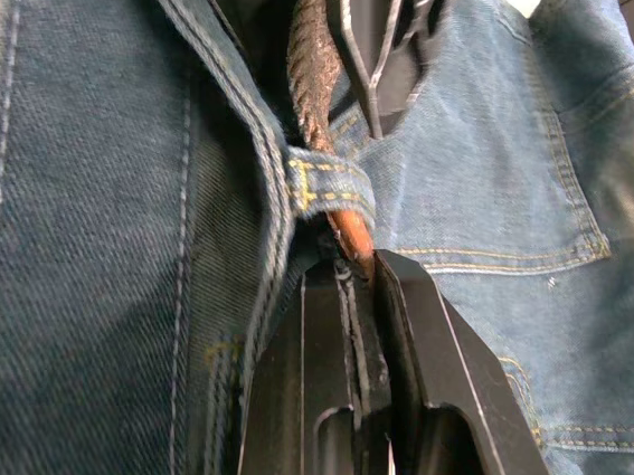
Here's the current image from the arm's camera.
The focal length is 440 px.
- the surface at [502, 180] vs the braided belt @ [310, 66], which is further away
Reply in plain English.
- Checking the surface at [502, 180] against the braided belt @ [310, 66], the farther from the camera turns out to be the surface at [502, 180].
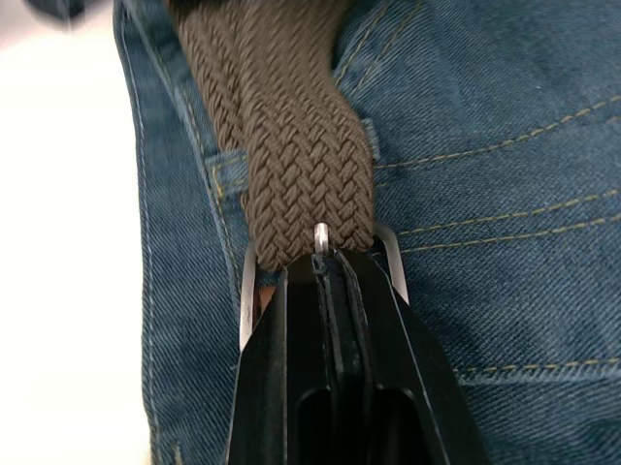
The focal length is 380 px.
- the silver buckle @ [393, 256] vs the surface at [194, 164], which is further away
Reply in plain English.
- Checking the silver buckle @ [393, 256] against the surface at [194, 164], the farther from the camera turns out to be the surface at [194, 164].
